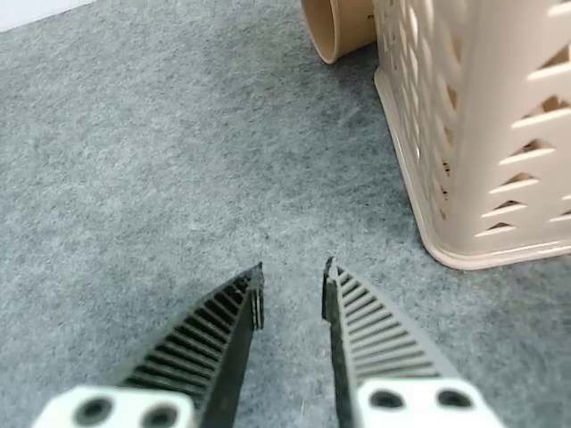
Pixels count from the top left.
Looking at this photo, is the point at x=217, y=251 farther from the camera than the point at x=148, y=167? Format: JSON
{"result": false}
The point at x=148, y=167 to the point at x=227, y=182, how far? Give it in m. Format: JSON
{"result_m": 0.059}
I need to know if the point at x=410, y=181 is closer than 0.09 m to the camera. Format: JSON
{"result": false}
